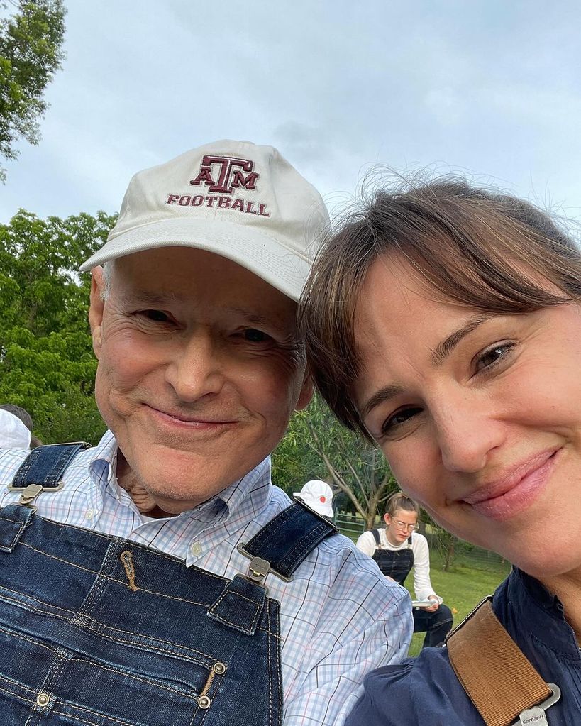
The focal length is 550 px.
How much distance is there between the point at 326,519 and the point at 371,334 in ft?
2.21

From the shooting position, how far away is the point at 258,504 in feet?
5.41

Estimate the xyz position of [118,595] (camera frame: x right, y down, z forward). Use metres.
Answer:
(-0.44, 0.60, 1.41)

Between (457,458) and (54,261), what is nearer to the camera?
(457,458)

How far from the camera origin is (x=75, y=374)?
44.4 feet

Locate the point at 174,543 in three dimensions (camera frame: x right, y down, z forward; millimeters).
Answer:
(-323, 501, 1518)

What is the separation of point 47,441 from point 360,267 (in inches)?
591

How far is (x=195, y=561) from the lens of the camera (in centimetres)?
147

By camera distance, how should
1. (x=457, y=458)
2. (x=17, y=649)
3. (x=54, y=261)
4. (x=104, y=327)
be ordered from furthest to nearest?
(x=54, y=261) > (x=104, y=327) > (x=17, y=649) > (x=457, y=458)

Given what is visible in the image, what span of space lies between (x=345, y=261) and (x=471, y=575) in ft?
72.4

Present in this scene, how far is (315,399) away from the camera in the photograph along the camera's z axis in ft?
6.19

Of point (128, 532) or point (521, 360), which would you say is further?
point (128, 532)

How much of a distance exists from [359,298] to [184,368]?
0.47 m

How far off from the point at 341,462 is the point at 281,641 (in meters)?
18.6

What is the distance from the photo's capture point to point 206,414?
1.44 metres

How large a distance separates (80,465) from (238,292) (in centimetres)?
82

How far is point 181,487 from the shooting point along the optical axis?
142cm

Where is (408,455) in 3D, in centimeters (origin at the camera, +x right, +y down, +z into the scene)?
(28, 22, 128)

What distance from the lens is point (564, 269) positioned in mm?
1219

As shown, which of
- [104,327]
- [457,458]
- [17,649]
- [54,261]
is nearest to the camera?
[457,458]

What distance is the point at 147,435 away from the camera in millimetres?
1467

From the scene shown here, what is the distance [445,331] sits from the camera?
1.13 metres

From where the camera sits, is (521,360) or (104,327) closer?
(521,360)
